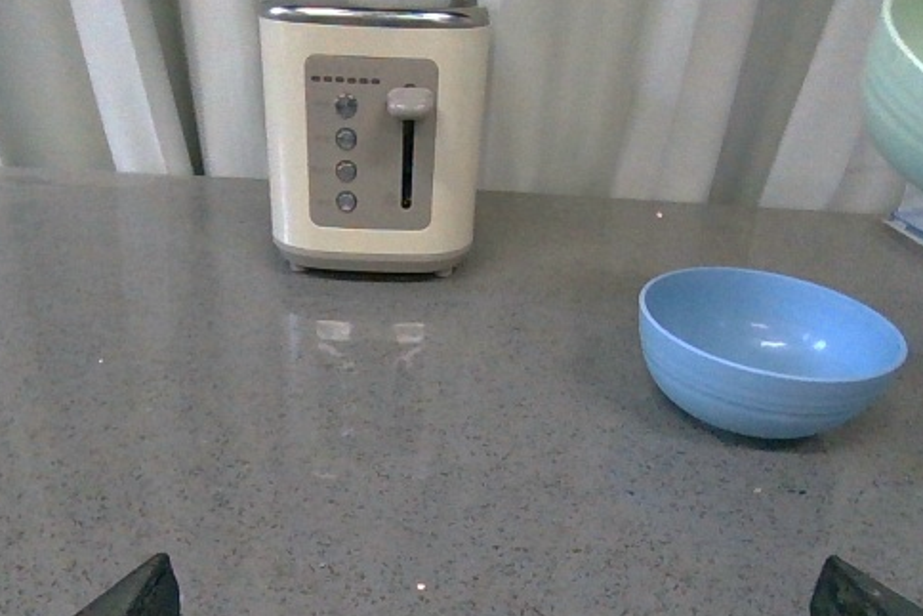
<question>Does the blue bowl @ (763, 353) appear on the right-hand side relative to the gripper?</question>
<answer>Yes</answer>
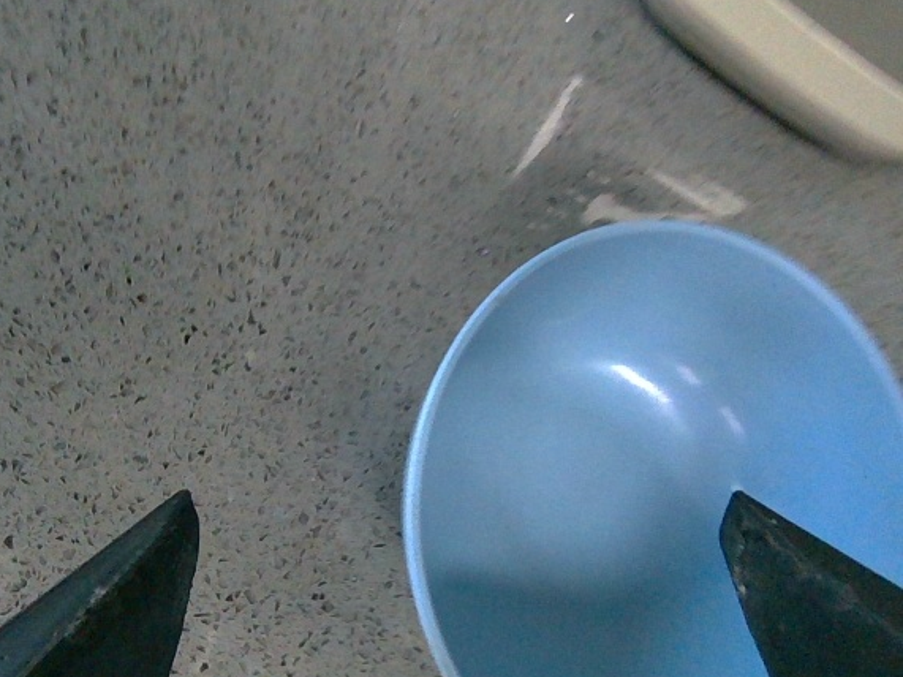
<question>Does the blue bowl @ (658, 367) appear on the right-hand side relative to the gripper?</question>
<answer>Yes</answer>
